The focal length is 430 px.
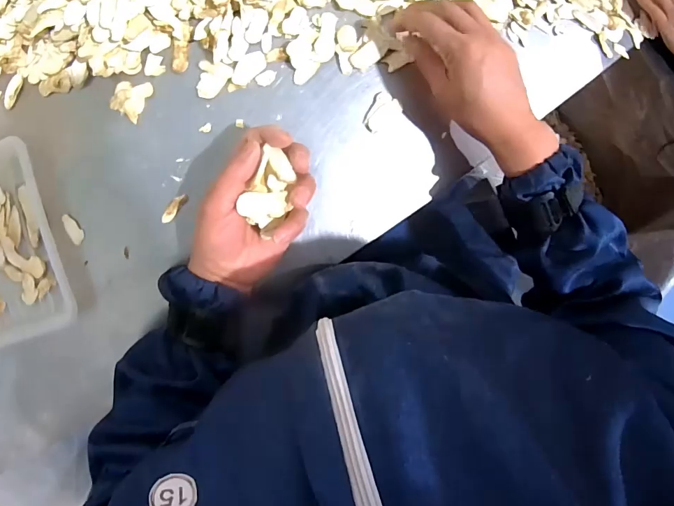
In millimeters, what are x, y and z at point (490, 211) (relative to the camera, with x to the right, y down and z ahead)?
(135, -35, 359)

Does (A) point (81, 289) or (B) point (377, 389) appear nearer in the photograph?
(B) point (377, 389)

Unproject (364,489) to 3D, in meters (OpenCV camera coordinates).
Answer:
(0.016, 0.110, 0.180)

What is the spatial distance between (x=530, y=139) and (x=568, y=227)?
0.254ft

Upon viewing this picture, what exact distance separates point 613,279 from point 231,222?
0.319m

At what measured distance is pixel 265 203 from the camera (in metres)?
0.334

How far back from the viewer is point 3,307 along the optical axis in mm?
362

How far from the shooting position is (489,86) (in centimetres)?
30.1

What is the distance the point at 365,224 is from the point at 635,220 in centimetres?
81.3

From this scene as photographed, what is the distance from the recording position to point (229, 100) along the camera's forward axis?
0.369 m

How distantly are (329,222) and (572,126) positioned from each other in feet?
2.631

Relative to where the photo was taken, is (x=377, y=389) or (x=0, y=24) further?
(x=0, y=24)

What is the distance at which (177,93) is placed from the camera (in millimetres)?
359

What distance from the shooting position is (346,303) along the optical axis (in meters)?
0.372

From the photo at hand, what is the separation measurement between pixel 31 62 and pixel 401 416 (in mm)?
459

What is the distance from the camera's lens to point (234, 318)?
1.183 feet

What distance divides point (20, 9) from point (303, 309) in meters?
0.398

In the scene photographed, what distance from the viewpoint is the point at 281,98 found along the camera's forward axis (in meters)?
0.375

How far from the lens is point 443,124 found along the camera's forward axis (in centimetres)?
39.8

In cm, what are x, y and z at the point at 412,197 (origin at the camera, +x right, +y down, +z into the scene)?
(7.2, -5.1, 39.9)
